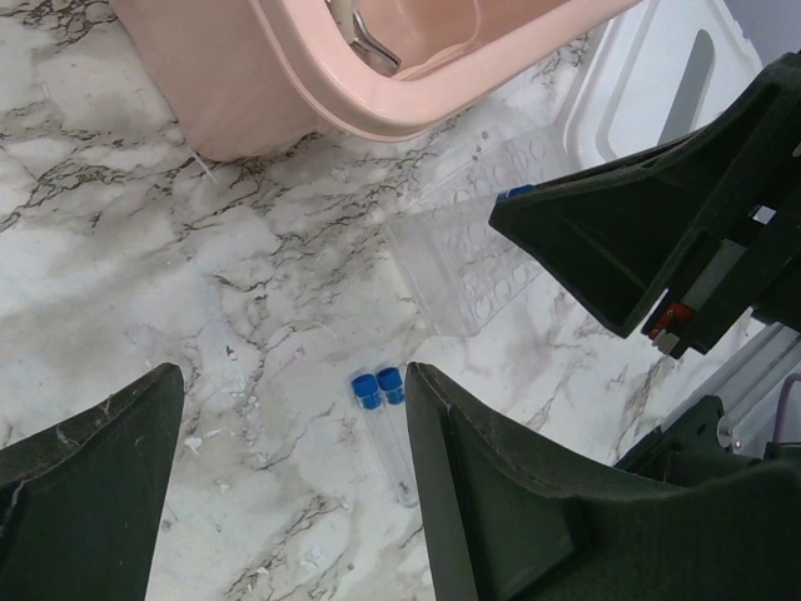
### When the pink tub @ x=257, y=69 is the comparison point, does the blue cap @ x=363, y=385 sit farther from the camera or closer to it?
Farther

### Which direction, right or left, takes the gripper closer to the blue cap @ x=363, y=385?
Right

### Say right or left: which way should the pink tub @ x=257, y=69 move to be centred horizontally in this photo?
Right

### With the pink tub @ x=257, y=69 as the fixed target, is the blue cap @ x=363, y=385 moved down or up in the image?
Up

